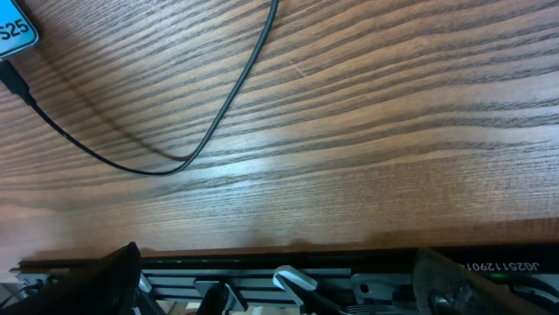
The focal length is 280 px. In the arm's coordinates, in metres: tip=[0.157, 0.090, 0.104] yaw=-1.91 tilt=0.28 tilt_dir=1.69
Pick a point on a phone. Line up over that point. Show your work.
Phone: at (18, 31)
Where the gripper would land: (320, 121)
Offset right in the picture: about -0.224 m
Offset up in the picture: about 0.048 m
Picture right, in the arm's axes = (cos(yaw), sin(yaw)) = (cos(-1.91), sin(-1.91)) = (-0.333, -0.943)
Picture up, in the arm's axes = (-sin(yaw), cos(yaw)) = (0.943, -0.333)
Move = offset right * picture right + offset up * picture up = -0.224 * (-0.333, -0.943) + 0.048 * (0.943, -0.333) = (0.120, 0.195) m
Target = tip + move = (0.157, 0.090) + (0.120, 0.195) = (0.277, 0.285) m
Length of the move = sqrt(0.120^2 + 0.195^2) = 0.229 m
Lined up already (within 0.02 m)? 0.229 >= 0.02, so no
